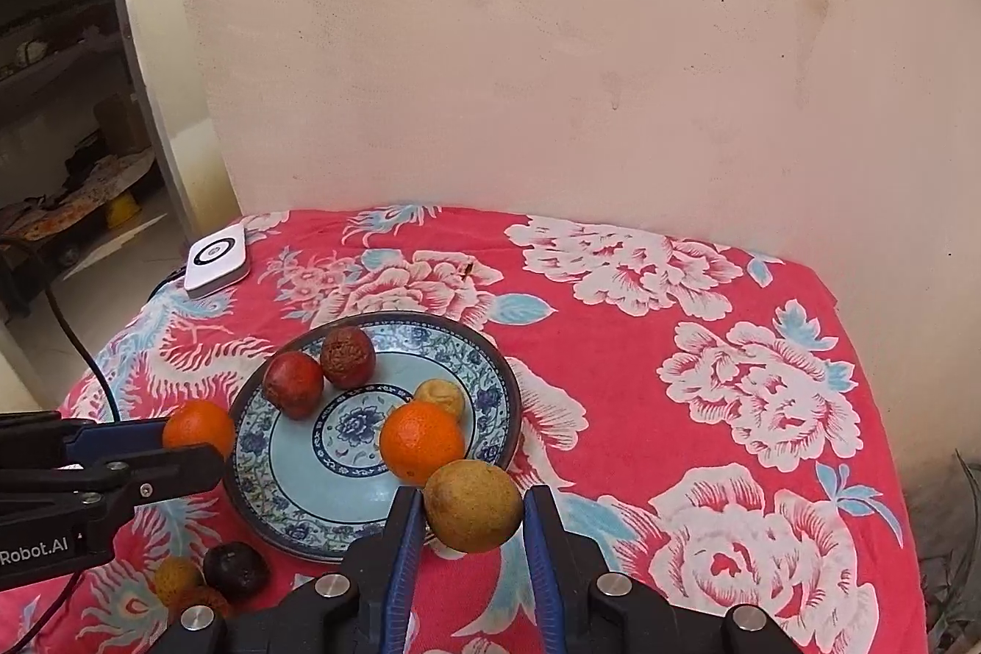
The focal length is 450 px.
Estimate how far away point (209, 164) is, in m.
1.198
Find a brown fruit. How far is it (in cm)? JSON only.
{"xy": [293, 378], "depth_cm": 20.5}
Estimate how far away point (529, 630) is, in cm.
14.7
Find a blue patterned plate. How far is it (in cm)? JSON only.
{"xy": [313, 485], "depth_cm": 19.4}
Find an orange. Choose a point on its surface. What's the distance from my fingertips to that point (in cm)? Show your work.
Where the fingertips would meet: pixel (480, 509), depth ≈ 12.9 cm
Orange: pixel (420, 435), depth ≈ 17.3 cm
Forward = object depth − fingertip depth = 17.3 − 12.9 = 4.4 cm
Right of the fingertips ≈ -2.3 cm
Down from the fingertips ≈ -1.7 cm
Straight-line distance = √(forward² + right² + down²) = √(4.4² + (-2.3)² + (-1.7)²) = 5.2 cm
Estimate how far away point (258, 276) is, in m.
0.328
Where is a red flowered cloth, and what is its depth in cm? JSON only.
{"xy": [701, 418], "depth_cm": 20.7}
